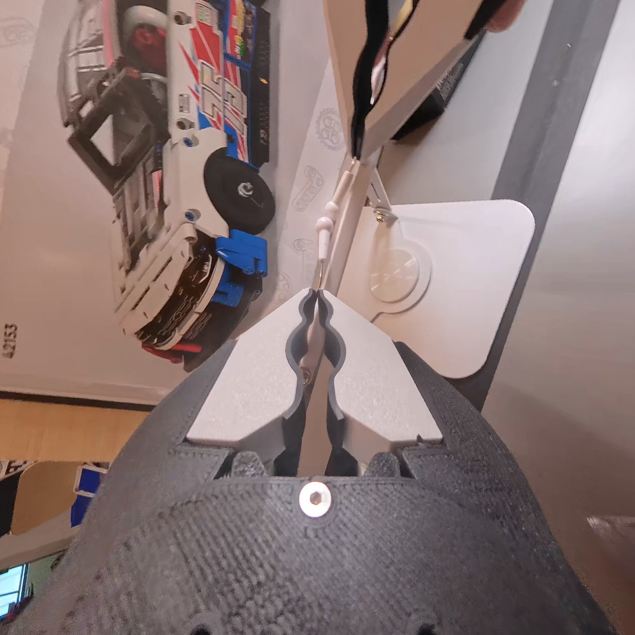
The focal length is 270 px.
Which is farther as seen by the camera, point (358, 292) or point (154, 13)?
point (358, 292)

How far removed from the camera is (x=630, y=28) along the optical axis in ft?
0.650

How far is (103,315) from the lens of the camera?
129 mm

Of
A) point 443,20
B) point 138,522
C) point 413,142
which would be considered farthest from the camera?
point 413,142

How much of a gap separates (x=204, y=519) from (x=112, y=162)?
0.471ft

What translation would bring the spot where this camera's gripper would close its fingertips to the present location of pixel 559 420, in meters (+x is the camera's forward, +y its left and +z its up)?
(0.044, -0.179, -0.091)

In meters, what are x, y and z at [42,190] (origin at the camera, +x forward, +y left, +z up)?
(0.112, 0.116, 0.054)

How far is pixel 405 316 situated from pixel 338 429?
0.241 m

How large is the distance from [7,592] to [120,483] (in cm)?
576.6

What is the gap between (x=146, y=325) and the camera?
136 millimetres

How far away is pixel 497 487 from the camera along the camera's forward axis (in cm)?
5.6

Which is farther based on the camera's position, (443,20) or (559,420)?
(559,420)

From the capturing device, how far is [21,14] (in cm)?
10.2

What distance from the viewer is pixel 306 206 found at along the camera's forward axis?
146mm

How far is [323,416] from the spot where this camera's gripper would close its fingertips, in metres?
0.259

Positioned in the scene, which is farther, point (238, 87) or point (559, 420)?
point (559, 420)

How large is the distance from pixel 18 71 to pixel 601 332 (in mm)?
344

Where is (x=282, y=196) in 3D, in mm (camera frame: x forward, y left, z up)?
(141, 19, 64)

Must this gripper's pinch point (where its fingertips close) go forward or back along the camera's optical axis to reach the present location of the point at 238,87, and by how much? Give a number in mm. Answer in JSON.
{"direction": "back", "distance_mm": 25}

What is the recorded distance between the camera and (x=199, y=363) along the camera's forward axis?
149 mm

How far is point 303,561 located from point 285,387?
0.041 metres

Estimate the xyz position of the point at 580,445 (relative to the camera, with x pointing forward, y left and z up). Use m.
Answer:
(0.187, -0.185, -0.090)

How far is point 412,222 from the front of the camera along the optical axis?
30.2 cm

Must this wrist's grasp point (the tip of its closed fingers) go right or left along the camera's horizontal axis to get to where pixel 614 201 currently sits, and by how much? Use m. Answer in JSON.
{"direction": "right", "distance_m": 0.214}

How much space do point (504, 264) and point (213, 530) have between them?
0.273 m

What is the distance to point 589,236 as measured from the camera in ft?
0.652

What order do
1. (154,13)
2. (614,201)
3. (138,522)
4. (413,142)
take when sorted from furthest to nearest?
(413,142)
(614,201)
(154,13)
(138,522)
